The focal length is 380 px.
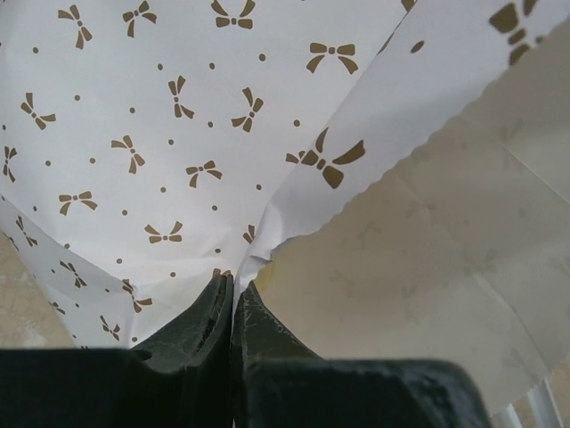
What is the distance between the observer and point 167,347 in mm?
76

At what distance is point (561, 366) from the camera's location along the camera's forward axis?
395 mm

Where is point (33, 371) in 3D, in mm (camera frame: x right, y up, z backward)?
(-21, -13, -30)

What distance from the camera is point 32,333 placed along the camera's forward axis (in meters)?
0.30

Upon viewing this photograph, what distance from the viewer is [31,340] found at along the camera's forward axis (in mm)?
304

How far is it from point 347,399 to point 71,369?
0.02 m

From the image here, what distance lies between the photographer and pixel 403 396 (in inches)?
1.25

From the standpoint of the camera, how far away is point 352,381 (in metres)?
0.03

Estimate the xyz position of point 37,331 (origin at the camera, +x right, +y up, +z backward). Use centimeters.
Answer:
(-21.0, -9.9, -30.5)

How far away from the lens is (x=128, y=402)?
0.03m

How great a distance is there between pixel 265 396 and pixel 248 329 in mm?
60

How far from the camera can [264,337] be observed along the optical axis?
84 millimetres

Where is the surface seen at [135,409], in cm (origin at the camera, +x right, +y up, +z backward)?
(-1.4, -1.8, -3.5)

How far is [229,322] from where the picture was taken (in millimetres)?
100
